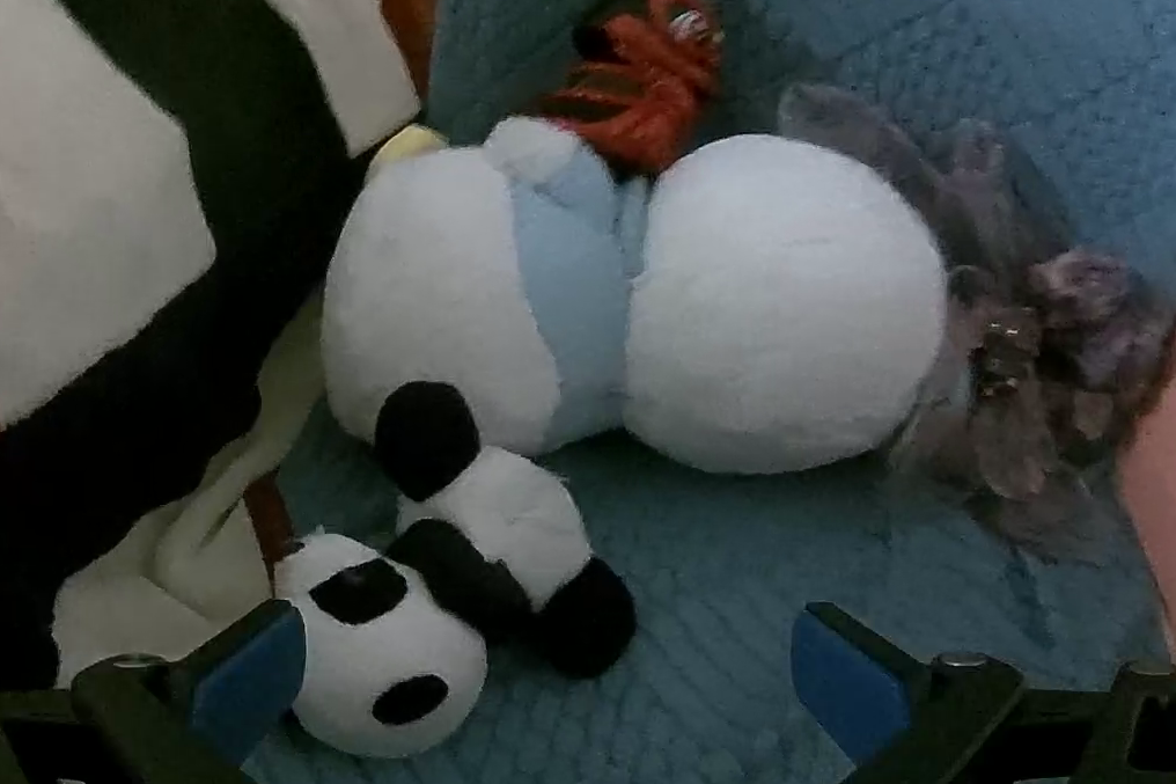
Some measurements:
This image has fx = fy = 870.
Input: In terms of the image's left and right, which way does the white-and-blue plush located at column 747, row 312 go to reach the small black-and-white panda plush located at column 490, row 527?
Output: left
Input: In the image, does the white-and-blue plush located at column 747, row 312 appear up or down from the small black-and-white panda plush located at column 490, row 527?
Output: up
